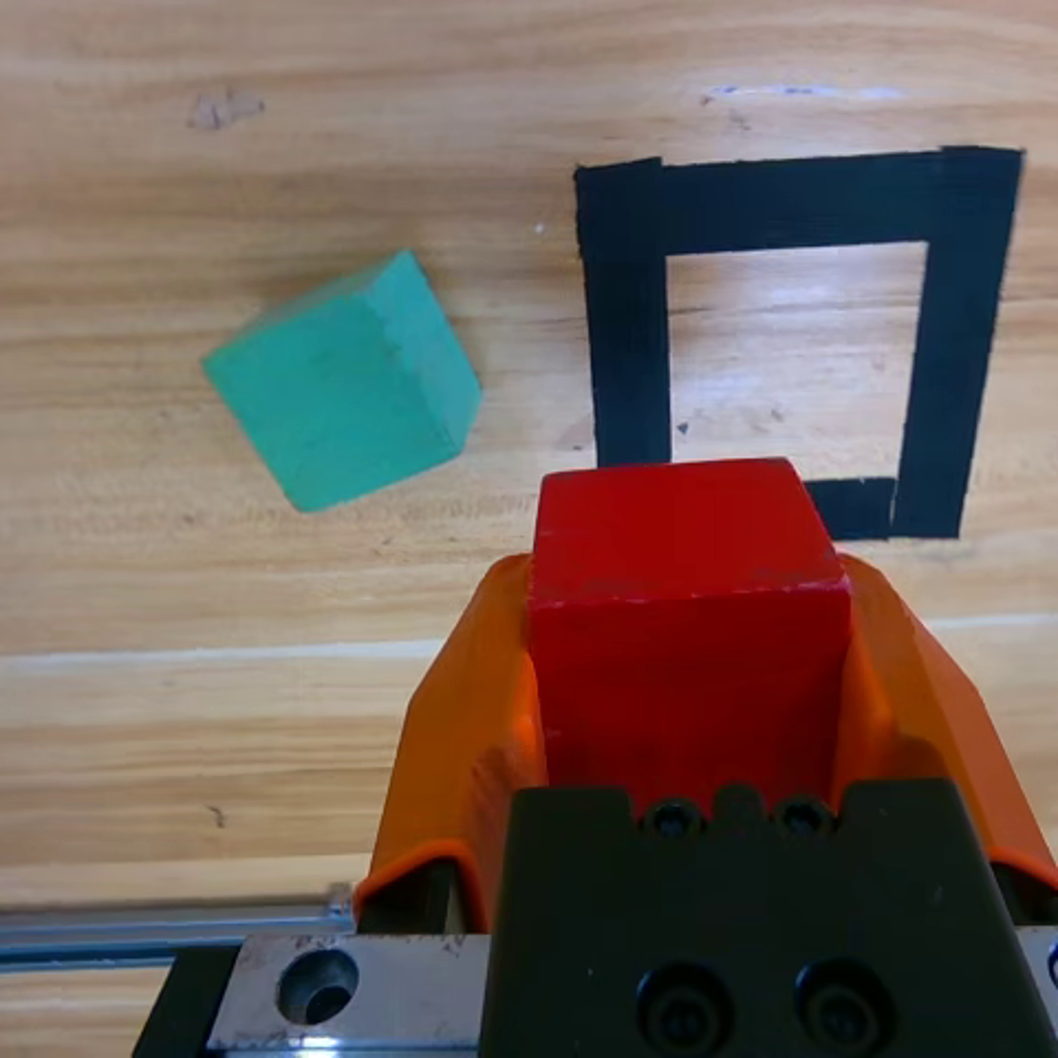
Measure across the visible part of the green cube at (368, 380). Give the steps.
True span ≈ 5.2 cm
Edge pixels: (250, 440), (455, 337)
Span in the image = √((455 - 250)² + (440 - 337)²) = 229 px
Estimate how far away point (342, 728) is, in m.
0.276
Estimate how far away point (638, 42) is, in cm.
18.4
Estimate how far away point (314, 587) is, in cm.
25.0
